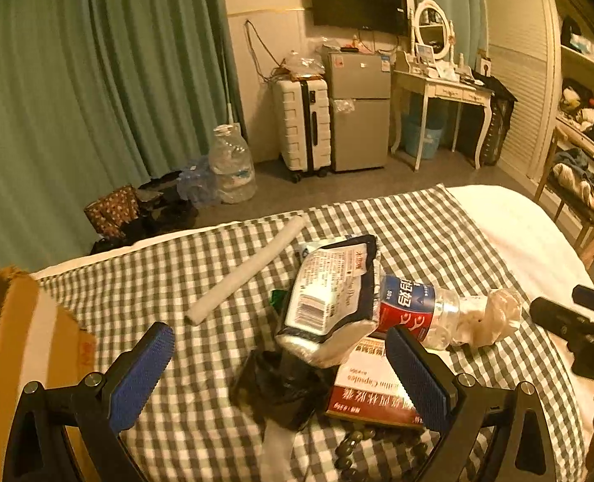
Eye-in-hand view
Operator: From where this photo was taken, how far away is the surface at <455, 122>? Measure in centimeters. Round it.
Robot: 172 cm.
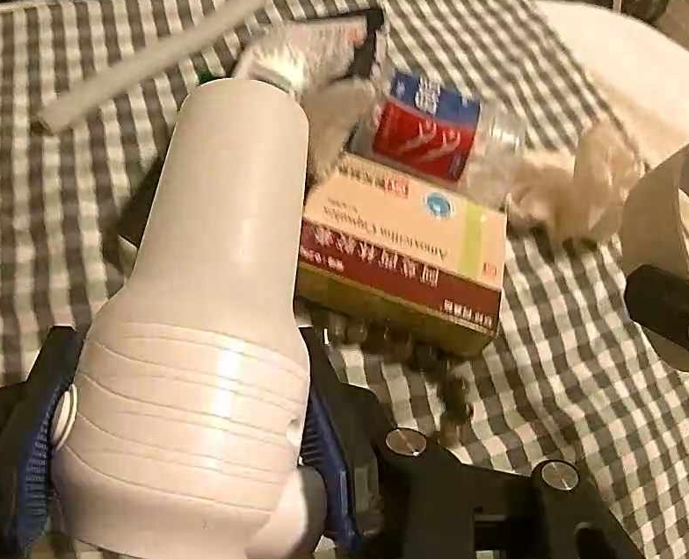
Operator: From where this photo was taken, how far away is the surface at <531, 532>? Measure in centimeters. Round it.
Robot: 7 cm.
